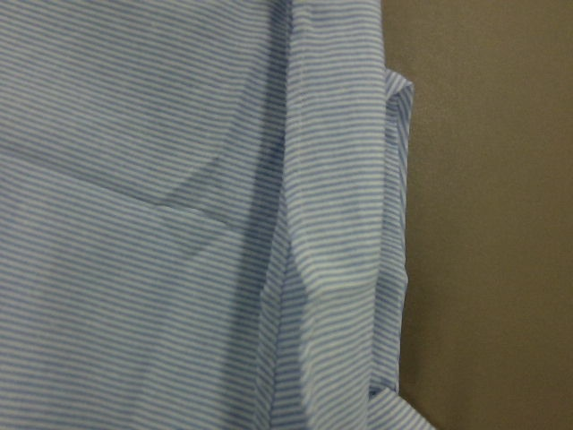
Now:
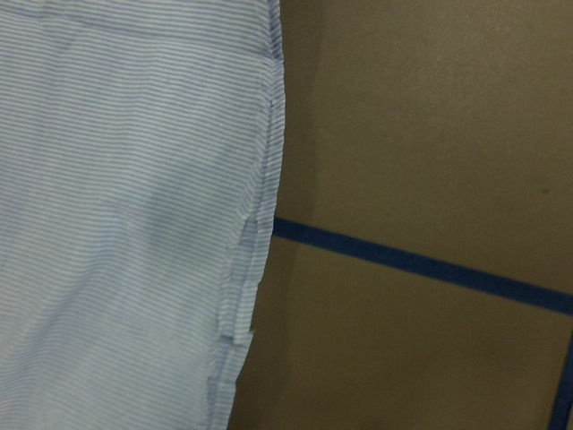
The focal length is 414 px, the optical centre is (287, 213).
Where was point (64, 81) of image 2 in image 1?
[191, 304]
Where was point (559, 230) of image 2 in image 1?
out of view
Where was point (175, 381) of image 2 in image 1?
out of view
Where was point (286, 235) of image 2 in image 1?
out of view
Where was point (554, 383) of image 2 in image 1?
out of view
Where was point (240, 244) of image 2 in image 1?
out of view
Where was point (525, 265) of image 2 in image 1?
out of view
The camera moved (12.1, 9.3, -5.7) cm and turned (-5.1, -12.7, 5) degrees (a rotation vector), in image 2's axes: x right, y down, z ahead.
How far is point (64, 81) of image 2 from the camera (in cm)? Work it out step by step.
In image 1: (191, 304)
Lens distortion: small
Without the rotation = (191, 304) rotated by (5.1, 12.7, -5) degrees = (291, 268)
Parallax in x = 291 - 64 = 227 px
Pixels from centre = 291 - 287 = 4 px
Depth = (focal length · move right - pixels from centre · move ahead) / parallax = (414 · 12.1 - 4 · (-5.7)) / 227 = (5009.4 - (-22.8)) / 227 = 5032.2 / 227 = 22.2 cm
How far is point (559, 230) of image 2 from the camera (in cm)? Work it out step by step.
In image 1: out of view, so can't triangulate
Depth ≈ 20.2 cm
